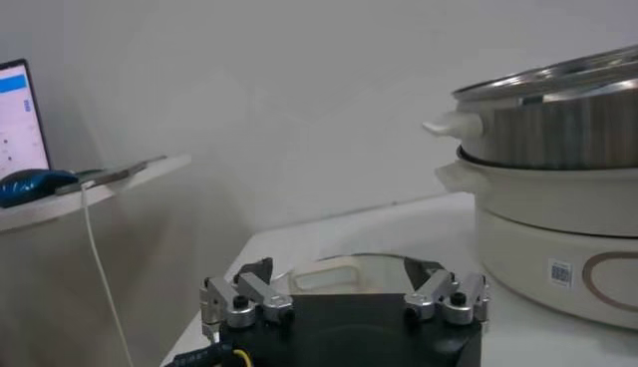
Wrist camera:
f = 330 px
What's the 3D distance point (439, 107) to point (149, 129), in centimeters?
63.6
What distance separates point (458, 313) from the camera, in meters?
0.146
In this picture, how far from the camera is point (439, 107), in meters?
0.658
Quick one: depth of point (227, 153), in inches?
29.1
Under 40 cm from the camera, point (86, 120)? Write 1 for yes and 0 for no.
0
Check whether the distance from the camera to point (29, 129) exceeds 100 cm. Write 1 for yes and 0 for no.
0
